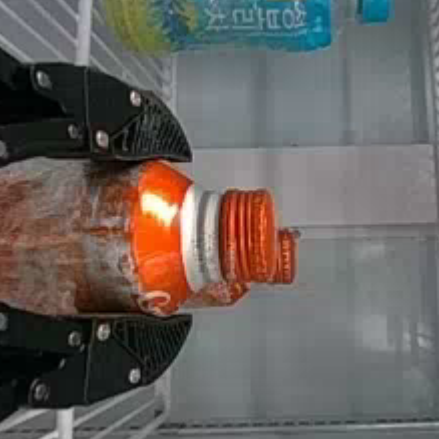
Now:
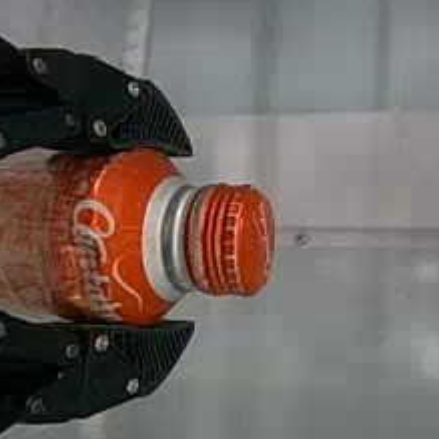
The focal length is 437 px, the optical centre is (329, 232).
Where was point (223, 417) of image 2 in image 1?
[249, 359]
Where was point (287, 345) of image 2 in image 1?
[290, 308]
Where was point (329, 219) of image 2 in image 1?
[315, 221]
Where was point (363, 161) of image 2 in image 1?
[337, 180]
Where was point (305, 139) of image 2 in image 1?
[296, 165]
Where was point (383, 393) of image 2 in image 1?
[356, 335]
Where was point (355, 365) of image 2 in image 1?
[337, 318]
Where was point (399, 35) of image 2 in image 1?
[358, 88]
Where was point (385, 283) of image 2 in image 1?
[355, 263]
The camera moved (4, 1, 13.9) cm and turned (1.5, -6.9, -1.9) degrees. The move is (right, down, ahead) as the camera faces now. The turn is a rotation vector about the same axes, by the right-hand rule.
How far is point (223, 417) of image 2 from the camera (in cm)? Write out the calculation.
In image 1: (249, 359)
Lens distortion: small
Without the rotation = (249, 359) rotated by (-1.5, 6.9, 1.9) degrees = (298, 368)
Parallax in x = 298 - 223 = 75 px
Pixels from centre = 298 - 329 = -31 px
Depth = (focal length * move right - pixels from centre * move ahead) / parallax = (437 * 4 - (-31) * 13.9) / 75 = (1748 - (-430.9)) / 75 = 2178.9 / 75 = 29.1 cm
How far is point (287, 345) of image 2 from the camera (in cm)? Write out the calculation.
In image 1: (290, 308)
Lens distortion: small
Without the rotation = (290, 308) rotated by (-1.5, 6.9, 1.9) degrees = (340, 319)
Parallax in x = 340 - 287 = 53 px
Pixels from centre = 340 - 329 = 11 px
Depth = (focal length * move right - pixels from centre * move ahead) / parallax = (437 * 4 - 11 * 13.9) / 53 = (1748 - 152.9) / 53 = 1595.1 / 53 = 30.1 cm
